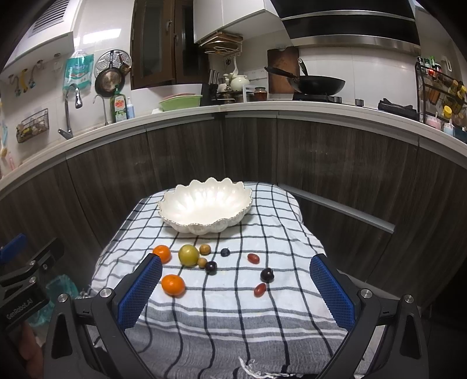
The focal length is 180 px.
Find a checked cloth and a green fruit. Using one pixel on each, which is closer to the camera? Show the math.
Checked cloth: pixel (221, 315), depth: about 26.4 cm
Green fruit: pixel (188, 255), depth: about 36.2 cm
Depths: 26.4 < 36.2
Answer: checked cloth
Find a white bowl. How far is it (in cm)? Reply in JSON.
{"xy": [205, 205], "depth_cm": 60.5}
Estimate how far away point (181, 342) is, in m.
0.227
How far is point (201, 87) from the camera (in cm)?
132.5
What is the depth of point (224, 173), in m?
1.116
